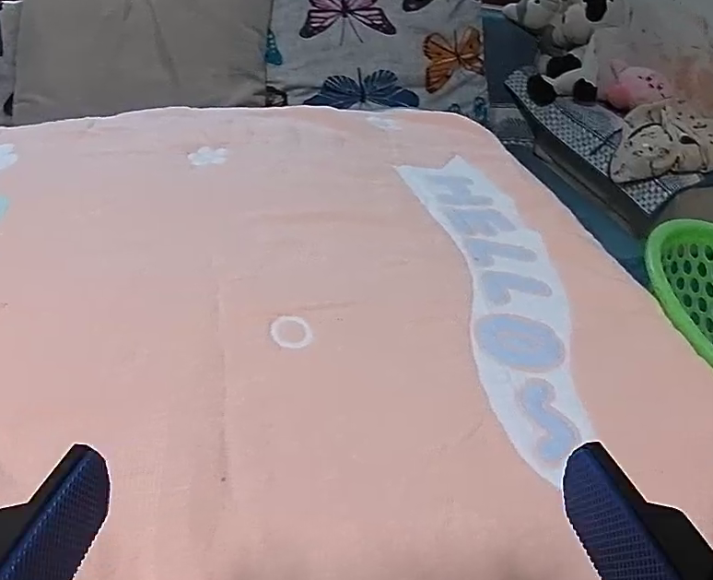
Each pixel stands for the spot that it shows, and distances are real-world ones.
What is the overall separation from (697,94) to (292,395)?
4.302 ft

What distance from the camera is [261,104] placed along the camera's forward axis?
1.213 meters

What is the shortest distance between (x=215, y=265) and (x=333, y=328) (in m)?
0.104

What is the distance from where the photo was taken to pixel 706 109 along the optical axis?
1117 millimetres

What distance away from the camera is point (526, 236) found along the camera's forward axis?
1.524ft

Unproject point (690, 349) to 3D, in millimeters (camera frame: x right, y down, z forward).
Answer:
(241, 43, 358)

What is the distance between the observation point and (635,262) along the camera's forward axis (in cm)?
105.2

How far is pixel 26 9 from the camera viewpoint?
1005 mm

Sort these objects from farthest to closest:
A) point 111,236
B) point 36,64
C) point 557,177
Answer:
point 557,177
point 36,64
point 111,236

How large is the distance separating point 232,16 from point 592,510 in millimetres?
1248

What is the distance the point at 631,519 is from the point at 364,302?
293mm

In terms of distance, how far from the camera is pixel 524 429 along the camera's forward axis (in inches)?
11.60

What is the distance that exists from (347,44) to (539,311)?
3.305 ft

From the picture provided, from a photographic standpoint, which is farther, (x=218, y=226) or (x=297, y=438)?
(x=218, y=226)

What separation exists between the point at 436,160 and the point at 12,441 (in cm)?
47.0

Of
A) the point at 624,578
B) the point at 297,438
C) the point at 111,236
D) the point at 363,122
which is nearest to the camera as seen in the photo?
the point at 624,578

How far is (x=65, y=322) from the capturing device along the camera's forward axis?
1.066 ft

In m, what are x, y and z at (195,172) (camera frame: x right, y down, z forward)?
(-0.148, -0.108, 0.503)

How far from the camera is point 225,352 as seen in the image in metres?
0.320

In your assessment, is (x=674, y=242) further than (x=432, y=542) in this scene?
Yes

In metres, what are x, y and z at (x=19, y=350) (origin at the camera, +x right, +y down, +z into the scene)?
(-0.203, 0.037, 0.299)

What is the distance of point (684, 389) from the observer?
0.327 metres
